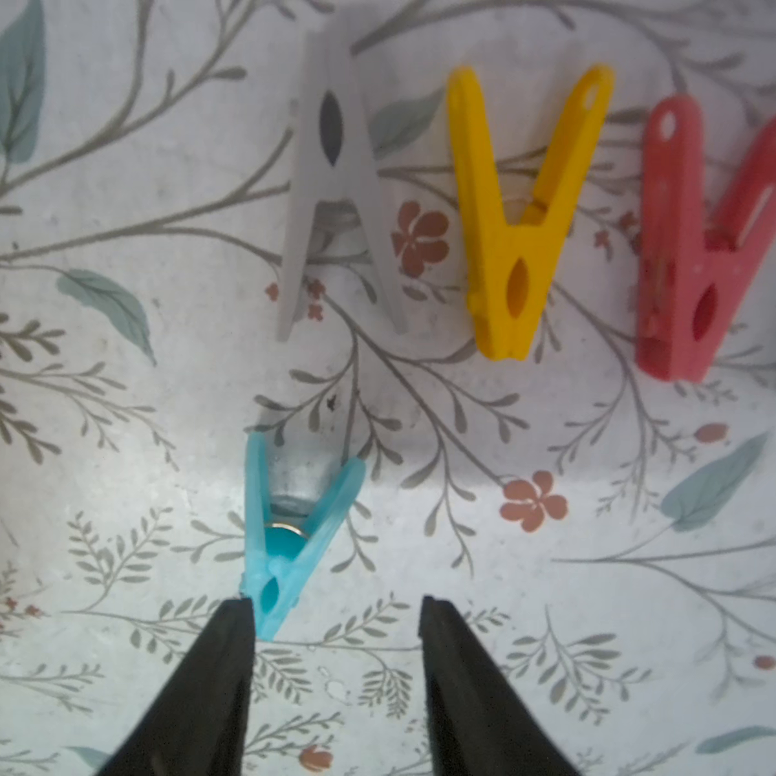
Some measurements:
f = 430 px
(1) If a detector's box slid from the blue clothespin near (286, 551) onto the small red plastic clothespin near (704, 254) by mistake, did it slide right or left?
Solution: right
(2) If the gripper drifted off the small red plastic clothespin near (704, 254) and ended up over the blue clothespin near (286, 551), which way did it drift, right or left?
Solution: left
